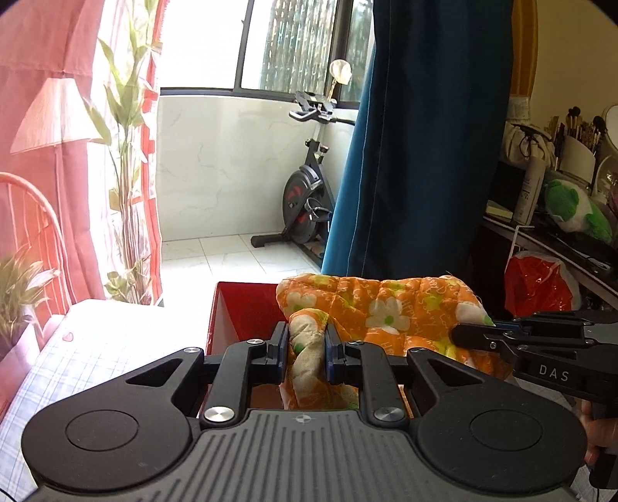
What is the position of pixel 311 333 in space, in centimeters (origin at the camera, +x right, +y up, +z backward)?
(0.4, -3.7, -14.6)

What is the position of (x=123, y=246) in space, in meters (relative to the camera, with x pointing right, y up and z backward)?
(-0.495, 0.039, -0.682)

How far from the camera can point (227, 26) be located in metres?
1.453

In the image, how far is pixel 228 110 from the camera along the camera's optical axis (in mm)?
1686

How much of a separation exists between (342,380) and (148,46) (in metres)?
0.896

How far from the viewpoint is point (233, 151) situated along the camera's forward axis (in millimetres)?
1833

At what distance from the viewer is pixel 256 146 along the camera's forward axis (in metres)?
1.880

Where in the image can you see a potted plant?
(19,278)

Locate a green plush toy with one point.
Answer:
(575,208)

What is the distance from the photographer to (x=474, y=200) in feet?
1.511

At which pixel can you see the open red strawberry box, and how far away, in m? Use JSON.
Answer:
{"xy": [240, 313], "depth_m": 0.390}

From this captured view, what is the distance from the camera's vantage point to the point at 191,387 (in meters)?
0.077

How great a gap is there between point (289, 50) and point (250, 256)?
1.577 m

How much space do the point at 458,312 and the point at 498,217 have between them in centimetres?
42.4

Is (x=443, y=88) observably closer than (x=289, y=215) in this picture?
Yes

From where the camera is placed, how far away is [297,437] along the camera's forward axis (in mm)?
52

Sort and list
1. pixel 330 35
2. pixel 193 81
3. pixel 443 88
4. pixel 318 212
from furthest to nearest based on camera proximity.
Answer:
pixel 330 35 > pixel 193 81 > pixel 318 212 > pixel 443 88

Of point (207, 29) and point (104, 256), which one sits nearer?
point (104, 256)

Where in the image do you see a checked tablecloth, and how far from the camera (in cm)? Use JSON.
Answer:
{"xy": [96, 347], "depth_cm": 36.6}

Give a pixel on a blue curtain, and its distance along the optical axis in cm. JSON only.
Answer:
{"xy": [417, 154], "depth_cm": 44.0}

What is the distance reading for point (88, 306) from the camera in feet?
1.477

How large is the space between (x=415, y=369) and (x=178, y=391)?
0.071 metres

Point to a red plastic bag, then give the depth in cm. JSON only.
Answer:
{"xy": [541, 281], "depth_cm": 37.4}
